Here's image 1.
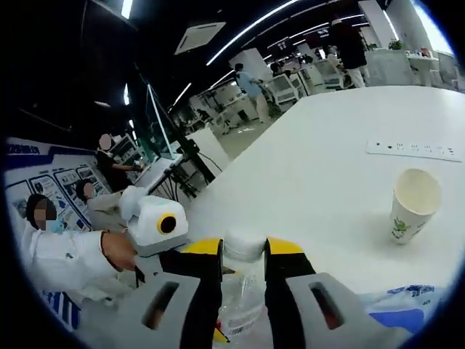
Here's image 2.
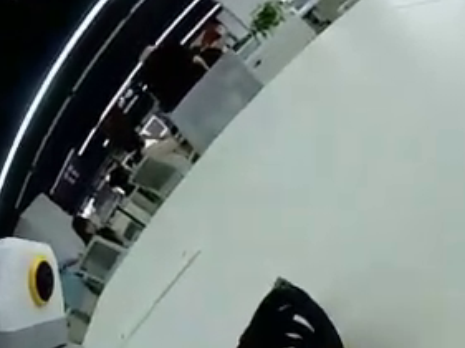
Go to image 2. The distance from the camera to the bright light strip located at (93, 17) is 358 centimetres.
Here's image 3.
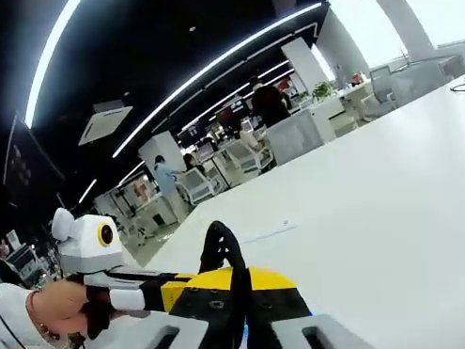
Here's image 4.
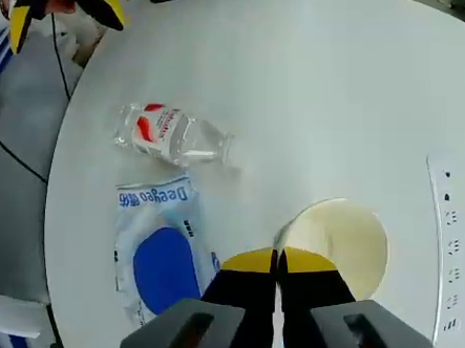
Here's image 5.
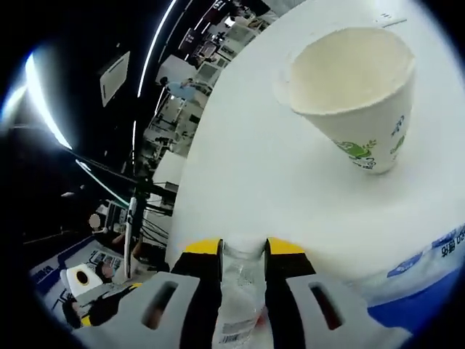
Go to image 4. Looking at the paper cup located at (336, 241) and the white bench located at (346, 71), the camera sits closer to the paper cup.
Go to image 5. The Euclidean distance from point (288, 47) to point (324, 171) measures 31 centimetres.
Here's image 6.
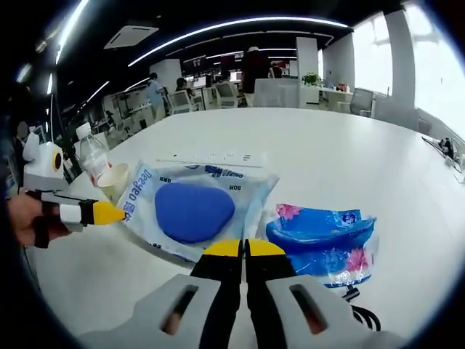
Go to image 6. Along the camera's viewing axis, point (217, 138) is 46 centimetres out.
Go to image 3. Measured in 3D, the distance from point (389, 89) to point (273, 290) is 295 centimetres.
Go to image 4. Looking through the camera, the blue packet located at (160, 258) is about 21 centimetres away.
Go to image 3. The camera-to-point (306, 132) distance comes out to 153 centimetres.
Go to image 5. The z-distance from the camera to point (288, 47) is 25 centimetres.
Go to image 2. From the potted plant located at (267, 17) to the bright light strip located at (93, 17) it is 201 centimetres.
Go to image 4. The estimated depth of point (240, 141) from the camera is 25 centimetres.
